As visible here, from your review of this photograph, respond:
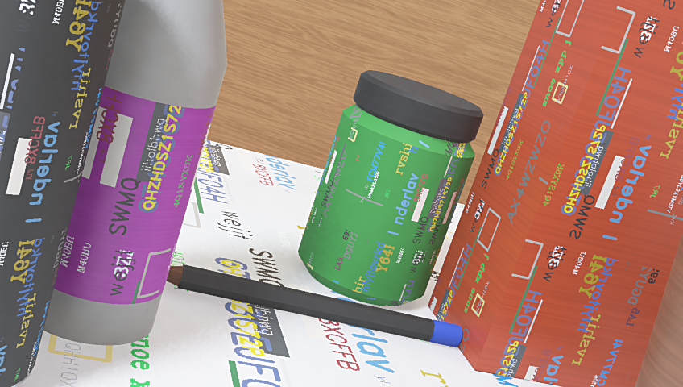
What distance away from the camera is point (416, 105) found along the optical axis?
1.183ft

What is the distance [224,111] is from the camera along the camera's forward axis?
308.9cm

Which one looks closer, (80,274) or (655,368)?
(80,274)

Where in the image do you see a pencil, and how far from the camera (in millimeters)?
(314, 305), 349 millimeters

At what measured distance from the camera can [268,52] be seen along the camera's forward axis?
118.98 inches

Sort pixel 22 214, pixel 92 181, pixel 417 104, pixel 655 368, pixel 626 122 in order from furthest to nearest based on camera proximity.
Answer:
1. pixel 417 104
2. pixel 626 122
3. pixel 655 368
4. pixel 92 181
5. pixel 22 214

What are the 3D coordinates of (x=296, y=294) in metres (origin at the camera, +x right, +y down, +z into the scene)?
(-0.018, 0.040, 0.347)

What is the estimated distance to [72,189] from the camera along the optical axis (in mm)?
227

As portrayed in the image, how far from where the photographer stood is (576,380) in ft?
1.202

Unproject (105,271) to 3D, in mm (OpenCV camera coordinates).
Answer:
(-74, 24, 271)

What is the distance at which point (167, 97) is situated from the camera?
258 mm

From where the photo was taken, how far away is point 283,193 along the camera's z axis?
20.23 inches

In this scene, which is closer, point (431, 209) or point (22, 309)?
point (22, 309)

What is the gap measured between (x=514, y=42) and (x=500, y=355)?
2663 millimetres

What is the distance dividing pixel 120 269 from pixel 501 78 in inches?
108.72

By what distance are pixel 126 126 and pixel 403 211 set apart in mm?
147

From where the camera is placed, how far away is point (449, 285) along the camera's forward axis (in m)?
0.391

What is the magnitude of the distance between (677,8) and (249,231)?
219mm
